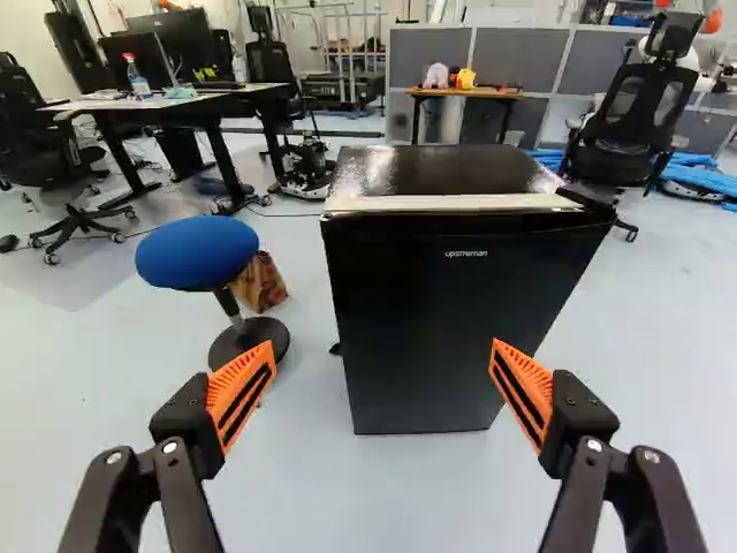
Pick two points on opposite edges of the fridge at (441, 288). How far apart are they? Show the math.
True size ≈ 44.5 cm
Endpoints: (332, 291), (576, 285)
Size in the image = √((576 - 332)² + (291 - 285)²) = 244 px
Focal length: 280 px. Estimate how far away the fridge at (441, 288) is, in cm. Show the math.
Depth = focal length × true size / size in the image = 280 × 44.5 / 244 = 51.1 cm
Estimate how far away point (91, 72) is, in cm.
301.0
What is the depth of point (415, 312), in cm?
53.4
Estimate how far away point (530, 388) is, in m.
0.132
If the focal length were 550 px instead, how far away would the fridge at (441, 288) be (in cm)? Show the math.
Depth = focal length × true size / size in the image = 550 × 44.5 / 244 = 100.3 cm
